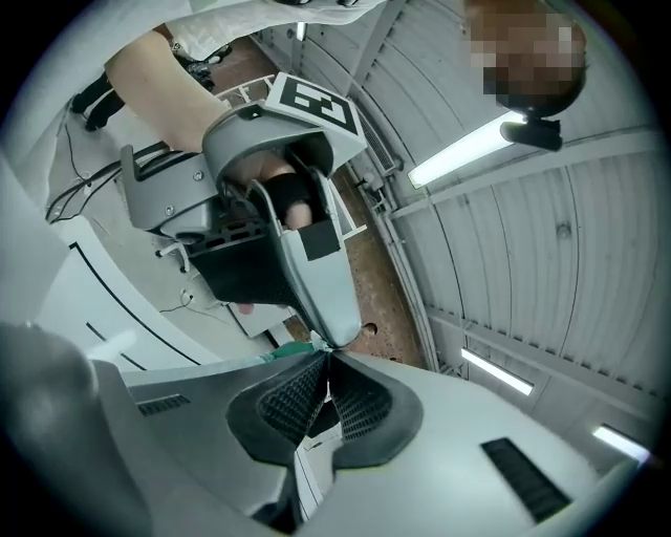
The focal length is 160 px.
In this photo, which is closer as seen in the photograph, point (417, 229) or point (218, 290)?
point (218, 290)

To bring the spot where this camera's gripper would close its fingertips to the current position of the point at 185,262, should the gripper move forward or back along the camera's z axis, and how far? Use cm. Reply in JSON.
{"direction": "forward", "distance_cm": 110.2}

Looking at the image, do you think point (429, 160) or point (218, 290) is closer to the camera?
point (218, 290)

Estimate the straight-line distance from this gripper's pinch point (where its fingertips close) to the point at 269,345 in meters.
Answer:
2.64

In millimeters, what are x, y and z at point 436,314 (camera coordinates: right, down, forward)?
(1960, 731, 2541)

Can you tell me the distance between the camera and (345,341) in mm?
106

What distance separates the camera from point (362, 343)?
2.81 metres

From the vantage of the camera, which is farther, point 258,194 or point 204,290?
point 204,290

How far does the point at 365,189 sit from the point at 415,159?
3.003 ft

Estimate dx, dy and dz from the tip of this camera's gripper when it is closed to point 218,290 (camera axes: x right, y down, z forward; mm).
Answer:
(-87, -40, 12)

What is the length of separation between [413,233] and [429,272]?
0.72 metres

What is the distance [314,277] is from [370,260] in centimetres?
268.2

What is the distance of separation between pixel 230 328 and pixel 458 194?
9.098 ft

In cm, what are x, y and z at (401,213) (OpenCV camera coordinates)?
(103.9, -88.6, 211.2)

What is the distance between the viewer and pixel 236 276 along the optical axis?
115 millimetres

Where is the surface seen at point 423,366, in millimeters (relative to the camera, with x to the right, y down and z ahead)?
(2252, 2227, 3186)

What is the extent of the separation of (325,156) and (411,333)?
142.99 inches

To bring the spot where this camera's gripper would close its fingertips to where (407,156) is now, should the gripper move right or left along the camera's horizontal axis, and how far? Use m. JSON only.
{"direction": "right", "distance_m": 0.994}

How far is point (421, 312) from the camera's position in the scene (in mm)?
2512

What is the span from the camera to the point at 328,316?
0.10 metres

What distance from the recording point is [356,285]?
2.67m

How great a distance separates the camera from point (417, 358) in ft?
10.23

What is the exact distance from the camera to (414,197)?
1925mm

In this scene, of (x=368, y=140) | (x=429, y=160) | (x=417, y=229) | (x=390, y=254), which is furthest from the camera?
(x=390, y=254)

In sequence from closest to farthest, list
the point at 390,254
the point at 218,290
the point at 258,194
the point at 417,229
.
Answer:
the point at 258,194, the point at 218,290, the point at 417,229, the point at 390,254

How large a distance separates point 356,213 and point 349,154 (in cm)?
264.6

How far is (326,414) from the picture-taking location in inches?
65.75
